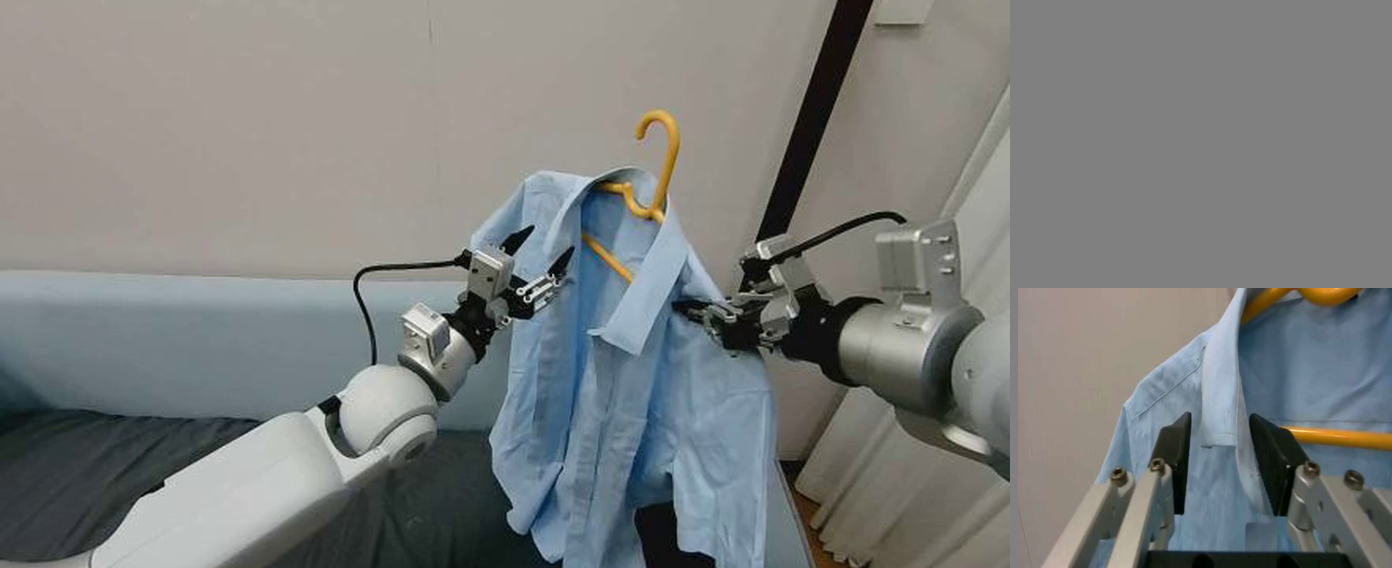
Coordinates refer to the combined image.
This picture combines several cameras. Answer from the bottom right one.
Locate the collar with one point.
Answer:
(1220, 387)

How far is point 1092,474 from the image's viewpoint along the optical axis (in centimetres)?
42.2

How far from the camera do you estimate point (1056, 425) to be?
389mm

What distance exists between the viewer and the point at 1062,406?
397 mm
